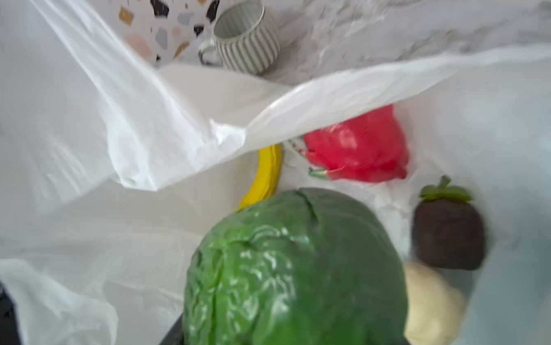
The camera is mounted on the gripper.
Operator: Where along the depth axis is pixel (410, 6), counting from the camera?
1. 39.6 cm
2. 56.3 cm
Robot: 1
Operator: Distance of pixel (177, 313) from the lens?
1. 12.6 cm
2. 25.7 cm
3. 18.0 cm
Robot: 3
Operator: Along the viewing direction, how far away is pixel (407, 53)?
1. 36.6 cm
2. 167.7 cm
3. 359.0 cm
4. 78.3 cm
Robot: 1
Operator: Tell me how far into the scene pixel (548, 12) sits, measured from the camera.
1. 46.2 cm
2. 65.6 cm
3. 32.5 cm
Robot: 3
Operator: Measure the straight-line distance from pixel (370, 137) to pixel (245, 37).
1. 49.8 cm
2. 23.1 cm
3. 107.2 cm
Robot: 2
Operator: Give me the range from the camera to pixel (365, 53).
1. 27.4 cm
2. 19.3 cm
3. 39.0 cm
4. 55.4 cm
Robot: 3
Operator: Depth of pixel (370, 137) from the viewer?
1. 38.3 cm
2. 58.0 cm
3. 16.7 cm
4. 25.3 cm
Robot: 4
Operator: How far away does pixel (245, 37) sit from the point where this was shot?
1. 21.4 cm
2. 37.6 cm
3. 66.2 cm
4. 12.1 cm
Robot: 2
